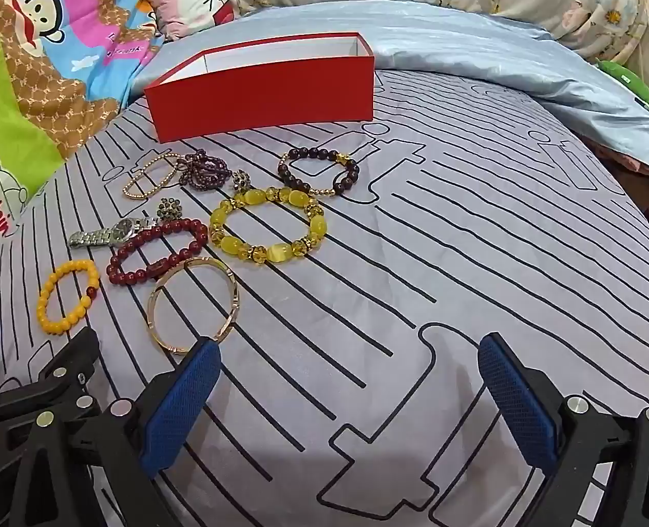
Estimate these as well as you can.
how far between the point at (x=279, y=138) and the silver watch at pixel (x=105, y=233)
About 0.170 m.

Depth to the pale blue blanket at pixel (x=503, y=55), please.
About 0.431 m.

Of the open red box at pixel (x=267, y=94) and the silver watch at pixel (x=105, y=233), which has the smaller depth?
The silver watch.

How far back from the lens is the point at (x=481, y=41)?
About 0.522 m.

Camera distance of the point at (x=474, y=102)?
About 0.317 m.

